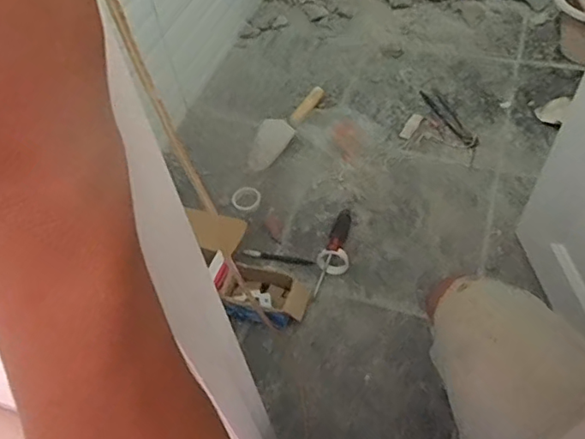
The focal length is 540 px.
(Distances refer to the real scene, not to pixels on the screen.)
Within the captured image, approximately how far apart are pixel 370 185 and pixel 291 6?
0.713 meters

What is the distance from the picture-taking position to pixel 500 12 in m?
1.501

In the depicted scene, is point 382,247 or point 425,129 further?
point 425,129

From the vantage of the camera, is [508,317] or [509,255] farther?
[509,255]

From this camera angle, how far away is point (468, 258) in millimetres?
1048

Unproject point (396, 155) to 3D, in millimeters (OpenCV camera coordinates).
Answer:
(235, -145, 1219)

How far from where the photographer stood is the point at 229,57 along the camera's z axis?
1468mm

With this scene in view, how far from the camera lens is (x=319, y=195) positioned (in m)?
1.168

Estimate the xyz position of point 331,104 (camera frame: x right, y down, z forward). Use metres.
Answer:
(0.098, -0.287, 1.336)

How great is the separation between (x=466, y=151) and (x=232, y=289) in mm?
610

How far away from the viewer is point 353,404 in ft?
2.917

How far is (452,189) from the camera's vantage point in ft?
3.736

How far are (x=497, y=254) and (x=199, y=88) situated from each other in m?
0.820

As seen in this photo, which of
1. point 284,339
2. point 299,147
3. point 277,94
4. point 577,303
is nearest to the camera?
point 577,303

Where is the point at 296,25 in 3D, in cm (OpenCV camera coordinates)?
(1.2, -55.9, 154.6)

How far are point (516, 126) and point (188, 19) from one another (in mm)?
840

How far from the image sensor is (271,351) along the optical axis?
0.973 m

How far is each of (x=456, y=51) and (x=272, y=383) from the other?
1.043 m

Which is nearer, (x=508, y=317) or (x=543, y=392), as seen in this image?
(x=543, y=392)

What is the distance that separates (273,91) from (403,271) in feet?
2.023

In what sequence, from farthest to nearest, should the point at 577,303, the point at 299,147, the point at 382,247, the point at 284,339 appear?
1. the point at 299,147
2. the point at 382,247
3. the point at 284,339
4. the point at 577,303

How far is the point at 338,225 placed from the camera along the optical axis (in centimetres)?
108.4

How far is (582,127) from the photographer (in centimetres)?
77.0
